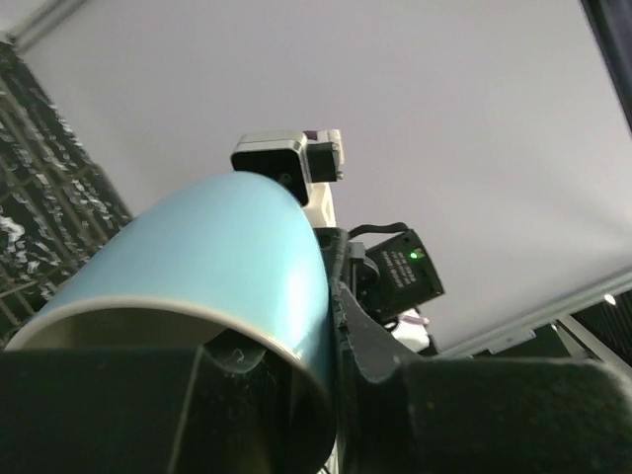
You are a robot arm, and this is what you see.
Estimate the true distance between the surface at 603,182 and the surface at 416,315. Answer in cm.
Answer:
53.4 cm
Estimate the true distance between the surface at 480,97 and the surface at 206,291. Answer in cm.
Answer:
77.7 cm
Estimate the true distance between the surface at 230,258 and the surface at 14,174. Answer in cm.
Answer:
68.5 cm
